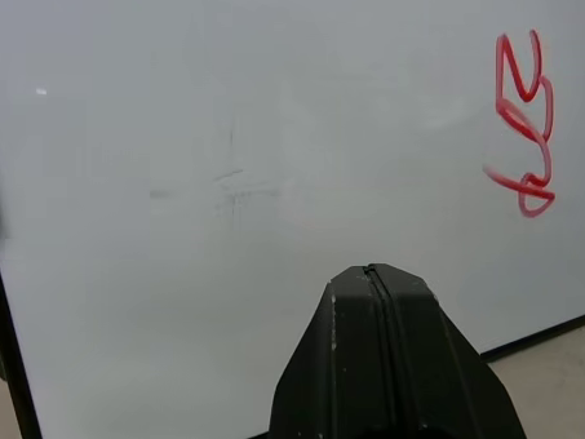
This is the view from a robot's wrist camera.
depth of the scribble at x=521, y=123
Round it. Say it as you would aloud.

eighteen centimetres

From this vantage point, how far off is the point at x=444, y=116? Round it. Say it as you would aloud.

seventeen centimetres

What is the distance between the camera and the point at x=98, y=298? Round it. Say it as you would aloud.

thirteen centimetres

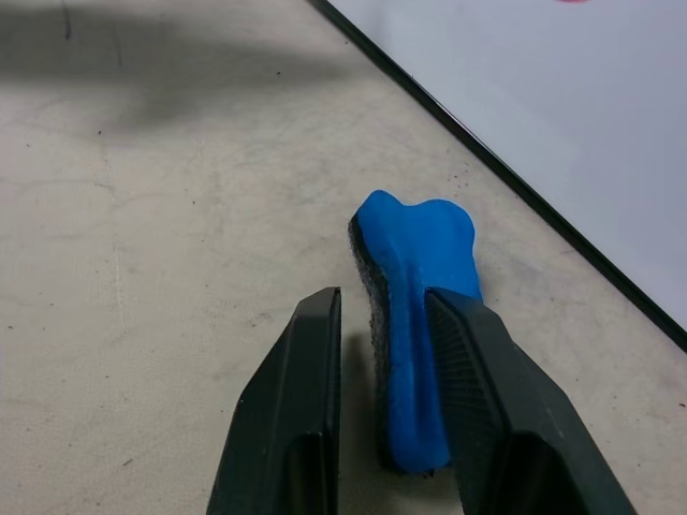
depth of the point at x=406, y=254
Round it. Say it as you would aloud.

eleven centimetres

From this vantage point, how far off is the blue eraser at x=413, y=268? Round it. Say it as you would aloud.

eleven centimetres

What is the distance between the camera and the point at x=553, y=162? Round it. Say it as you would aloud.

fourteen centimetres

